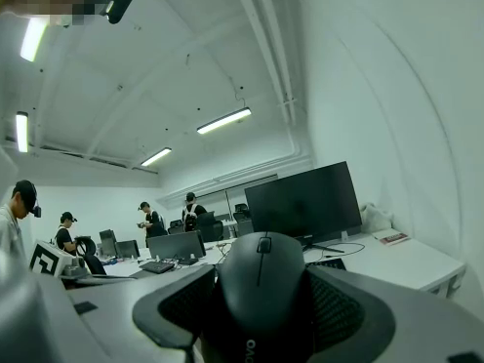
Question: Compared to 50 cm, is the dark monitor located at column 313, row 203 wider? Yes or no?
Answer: no

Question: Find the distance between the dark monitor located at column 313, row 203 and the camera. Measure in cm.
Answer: 76.5

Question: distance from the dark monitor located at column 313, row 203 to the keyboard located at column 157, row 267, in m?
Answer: 1.192

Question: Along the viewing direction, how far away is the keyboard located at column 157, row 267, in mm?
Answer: 902

